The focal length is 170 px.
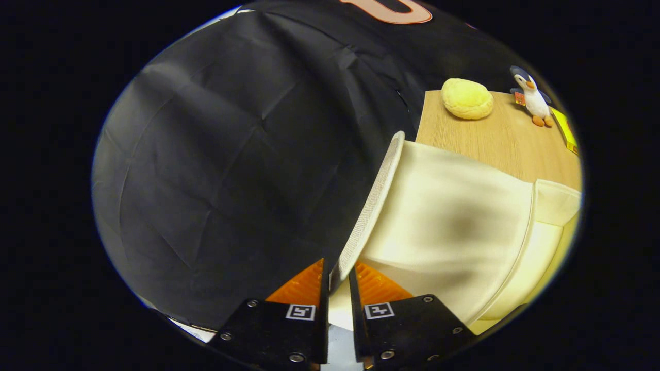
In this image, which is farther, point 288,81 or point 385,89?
point 385,89

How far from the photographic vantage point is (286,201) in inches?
25.80

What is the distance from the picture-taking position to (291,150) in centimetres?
61.8

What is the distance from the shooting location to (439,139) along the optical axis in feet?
1.35

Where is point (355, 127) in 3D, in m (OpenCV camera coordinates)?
(0.104, -0.378, 0.792)

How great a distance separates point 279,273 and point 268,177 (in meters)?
0.51

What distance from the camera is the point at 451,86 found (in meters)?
0.30

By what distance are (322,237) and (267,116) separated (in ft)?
2.17

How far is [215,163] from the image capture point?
1.502 ft

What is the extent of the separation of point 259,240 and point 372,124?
0.83 metres

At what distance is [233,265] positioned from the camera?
538mm

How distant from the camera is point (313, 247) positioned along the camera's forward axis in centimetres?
78.0

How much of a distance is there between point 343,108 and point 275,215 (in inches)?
24.94

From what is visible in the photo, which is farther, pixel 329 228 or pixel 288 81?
pixel 329 228

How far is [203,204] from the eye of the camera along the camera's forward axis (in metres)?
0.45

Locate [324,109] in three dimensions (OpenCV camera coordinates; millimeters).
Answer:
(-45, -415, 657)
